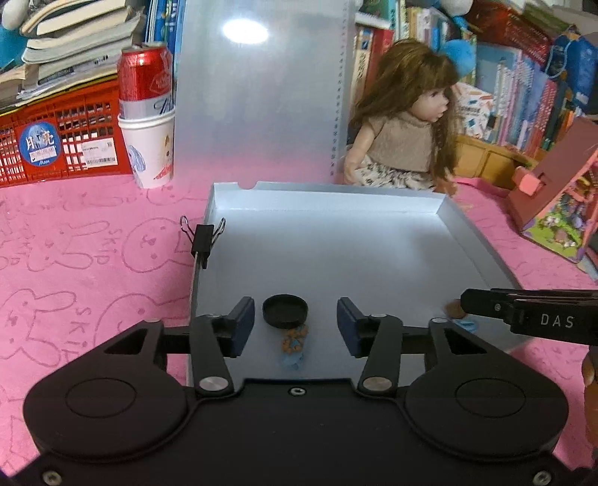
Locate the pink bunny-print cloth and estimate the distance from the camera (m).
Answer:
(86, 254), 0.219 m

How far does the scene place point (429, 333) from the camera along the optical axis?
0.084 meters

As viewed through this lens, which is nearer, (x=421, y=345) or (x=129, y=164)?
(x=421, y=345)

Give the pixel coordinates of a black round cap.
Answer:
[285,311]

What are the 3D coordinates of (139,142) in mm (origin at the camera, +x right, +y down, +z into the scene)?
(-184, -108, 275)

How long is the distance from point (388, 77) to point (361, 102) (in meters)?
0.056

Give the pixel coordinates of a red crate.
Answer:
(56, 145)

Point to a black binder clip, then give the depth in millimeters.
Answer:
(202,239), 211 millimeters

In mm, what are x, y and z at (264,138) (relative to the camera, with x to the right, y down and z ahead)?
(-41, -119, 329)

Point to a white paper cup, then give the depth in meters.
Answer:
[149, 149], 0.287 meters

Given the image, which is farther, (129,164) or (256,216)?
(129,164)

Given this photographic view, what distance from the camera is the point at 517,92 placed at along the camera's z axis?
1.294 ft

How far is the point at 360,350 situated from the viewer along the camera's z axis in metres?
0.098

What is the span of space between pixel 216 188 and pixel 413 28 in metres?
0.425

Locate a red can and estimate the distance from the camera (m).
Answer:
[145, 76], 0.227 m

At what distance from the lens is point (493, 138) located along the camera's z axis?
0.437 metres

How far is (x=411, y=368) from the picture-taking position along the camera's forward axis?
17.8cm

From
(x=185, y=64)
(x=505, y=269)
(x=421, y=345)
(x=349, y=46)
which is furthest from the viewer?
(x=349, y=46)

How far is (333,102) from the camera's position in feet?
1.068

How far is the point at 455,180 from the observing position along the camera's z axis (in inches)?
18.16

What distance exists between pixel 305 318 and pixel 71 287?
0.210 m

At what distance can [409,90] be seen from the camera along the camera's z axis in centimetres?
28.3

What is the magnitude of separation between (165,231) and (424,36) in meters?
0.508
